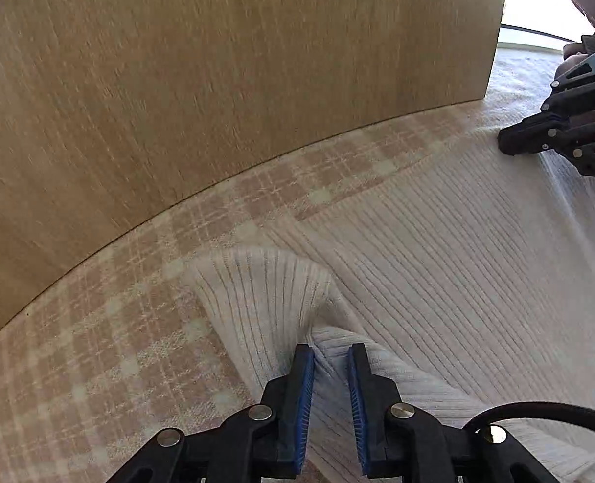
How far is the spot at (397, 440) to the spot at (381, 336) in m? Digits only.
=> 0.107
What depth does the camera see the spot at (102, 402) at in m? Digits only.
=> 0.169
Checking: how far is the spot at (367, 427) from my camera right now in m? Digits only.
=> 0.069
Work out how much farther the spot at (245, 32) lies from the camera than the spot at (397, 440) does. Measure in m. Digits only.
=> 0.111
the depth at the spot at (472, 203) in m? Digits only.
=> 0.205
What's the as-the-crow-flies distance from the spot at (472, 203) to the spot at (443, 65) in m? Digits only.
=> 0.158
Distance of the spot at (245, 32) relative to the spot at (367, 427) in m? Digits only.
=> 0.234
